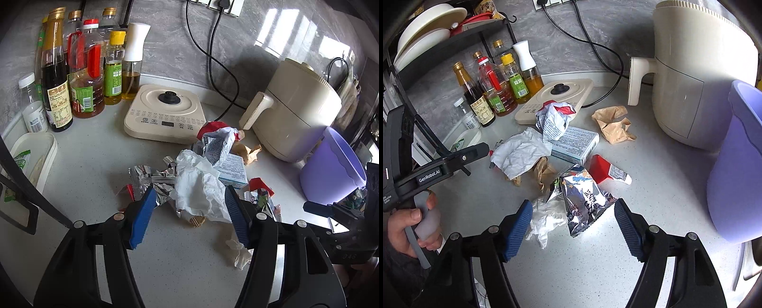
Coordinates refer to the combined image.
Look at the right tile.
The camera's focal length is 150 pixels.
Compute the depth difference, the printed box at 575,144 minus the silver snack bag at 587,201. (Unit: inches) The extra depth of the printed box at 575,144 over the silver snack bag at 587,201 is 2.9 inches.
Compute the depth difference, the spot at 532,76 minus the red-and-white sachet at 608,171. (Unit: inches) The extra depth of the spot at 532,76 over the red-and-white sachet at 608,171 is 8.3 inches.
Compute the depth difference, the white paper at 520,152 minus the white tissue at 546,218. (Unit: inches) The extra depth of the white paper at 520,152 over the white tissue at 546,218 is 1.7 inches.
Compute the depth difference, the spot at 646,153 minus the spot at 482,247. (Unit: inches) The extra depth of the spot at 646,153 over the spot at 482,247 is 6.9 inches.
What's nearer the camera in this picture, the spot at 688,121 or the spot at 498,122? In the comparison between the spot at 688,121 and the spot at 498,122, the closer to the camera is the spot at 688,121.
distance from camera to the spot at 492,221? (Unit: inches) The distance from the camera to the spot at 492,221 is 8.3 inches.
distance from camera to the spot at 522,58? (Unit: inches) In camera coordinates, the spot at 522,58 has a depth of 13.8 inches.
